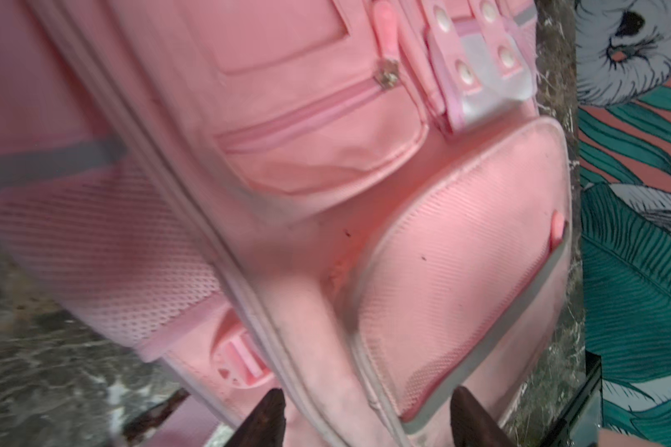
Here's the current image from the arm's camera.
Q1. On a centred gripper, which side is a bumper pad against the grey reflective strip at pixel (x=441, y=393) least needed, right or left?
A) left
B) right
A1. A)

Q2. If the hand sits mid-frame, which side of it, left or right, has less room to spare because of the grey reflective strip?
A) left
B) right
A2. B)

